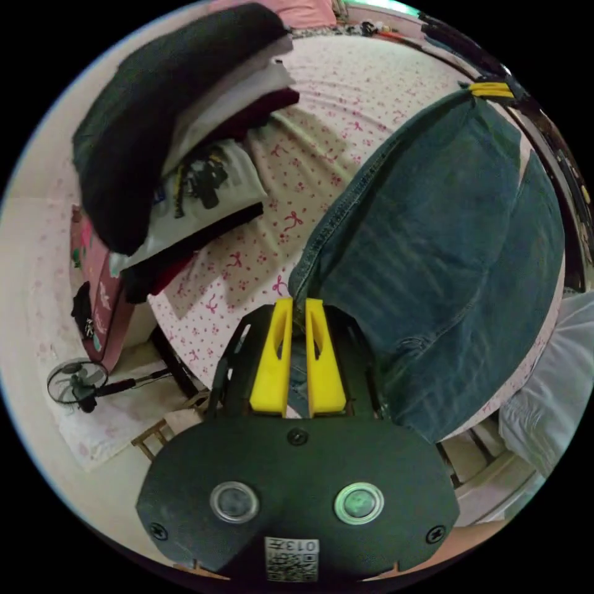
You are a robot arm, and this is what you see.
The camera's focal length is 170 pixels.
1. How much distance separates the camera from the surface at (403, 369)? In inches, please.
9.4
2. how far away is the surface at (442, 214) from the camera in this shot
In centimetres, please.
20.8
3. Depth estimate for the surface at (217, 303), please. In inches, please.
12.7
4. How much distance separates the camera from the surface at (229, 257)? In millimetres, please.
309
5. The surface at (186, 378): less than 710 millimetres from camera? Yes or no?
no
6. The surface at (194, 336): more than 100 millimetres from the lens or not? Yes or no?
yes
